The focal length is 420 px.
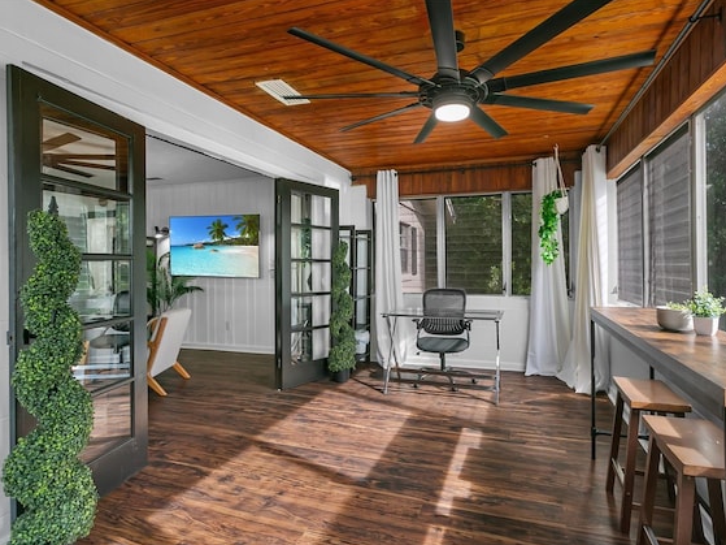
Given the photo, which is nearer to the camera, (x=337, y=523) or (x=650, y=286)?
(x=337, y=523)

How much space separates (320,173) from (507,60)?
11.3ft

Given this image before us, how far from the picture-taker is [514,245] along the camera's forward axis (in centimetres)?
509

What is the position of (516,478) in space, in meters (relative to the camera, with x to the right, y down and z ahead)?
(0.92, 1.23, 2.48)

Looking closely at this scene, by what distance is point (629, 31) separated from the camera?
7.34ft

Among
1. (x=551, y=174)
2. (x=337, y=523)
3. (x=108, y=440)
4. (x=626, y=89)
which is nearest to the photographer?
(x=337, y=523)

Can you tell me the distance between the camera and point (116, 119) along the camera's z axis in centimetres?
246

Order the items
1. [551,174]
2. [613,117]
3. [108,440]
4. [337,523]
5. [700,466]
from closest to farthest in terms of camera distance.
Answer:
[700,466] → [337,523] → [108,440] → [613,117] → [551,174]

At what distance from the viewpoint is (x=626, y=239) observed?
4107mm

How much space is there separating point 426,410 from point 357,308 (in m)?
1.91

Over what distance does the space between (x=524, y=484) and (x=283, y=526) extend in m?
1.36

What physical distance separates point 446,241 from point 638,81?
2836 millimetres

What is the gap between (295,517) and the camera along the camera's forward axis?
7.11ft

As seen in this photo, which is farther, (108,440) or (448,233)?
(448,233)

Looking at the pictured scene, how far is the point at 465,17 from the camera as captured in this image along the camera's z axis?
215 cm

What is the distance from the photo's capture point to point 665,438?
1.49 m

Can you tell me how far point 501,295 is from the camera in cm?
511

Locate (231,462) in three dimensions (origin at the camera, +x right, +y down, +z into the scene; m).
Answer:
(-0.86, 1.25, 2.81)

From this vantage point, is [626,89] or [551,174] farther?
[551,174]

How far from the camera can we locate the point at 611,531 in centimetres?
196

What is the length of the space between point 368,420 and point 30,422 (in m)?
2.23

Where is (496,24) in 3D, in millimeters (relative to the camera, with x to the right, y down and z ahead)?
(707, -1307, 2202)

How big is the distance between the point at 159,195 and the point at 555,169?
18.7ft
